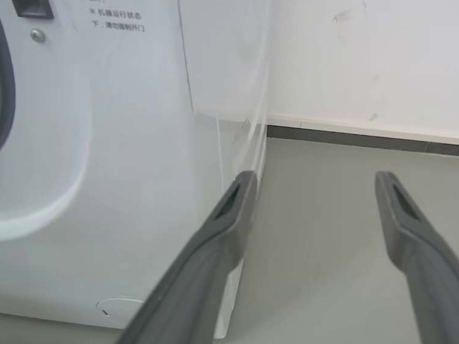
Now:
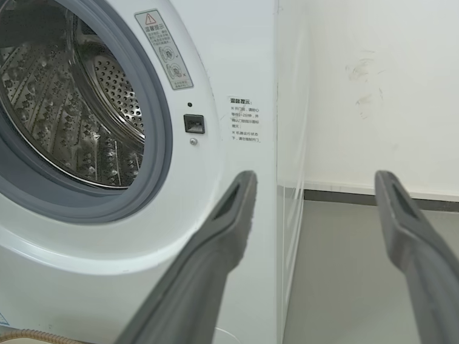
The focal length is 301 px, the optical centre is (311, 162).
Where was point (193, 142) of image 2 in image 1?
[36, 36]
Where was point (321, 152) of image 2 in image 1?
[287, 81]
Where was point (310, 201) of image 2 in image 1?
[275, 139]
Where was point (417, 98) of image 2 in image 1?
[407, 15]
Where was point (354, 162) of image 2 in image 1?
[327, 94]
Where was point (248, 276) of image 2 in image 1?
[171, 247]
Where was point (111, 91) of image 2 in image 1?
out of view
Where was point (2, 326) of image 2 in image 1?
out of view
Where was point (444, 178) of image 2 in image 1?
[426, 117]
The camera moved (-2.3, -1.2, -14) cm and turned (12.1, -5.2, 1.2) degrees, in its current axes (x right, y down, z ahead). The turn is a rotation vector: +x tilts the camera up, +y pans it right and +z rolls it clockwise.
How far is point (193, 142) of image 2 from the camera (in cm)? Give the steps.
Match in image 1: (36, 36)
Lens distortion: too large to triangulate
Depth by eye ~ 36.1 cm
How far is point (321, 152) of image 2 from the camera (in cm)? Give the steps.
Match in image 1: (287, 81)
Lens distortion: small
Without the rotation = (287, 81) rotated by (-12.1, 5.2, -1.2) degrees = (314, 147)
Shift in x = 314 - 321 = -7 px, too small to triangulate
Depth by eye ~ 100.9 cm
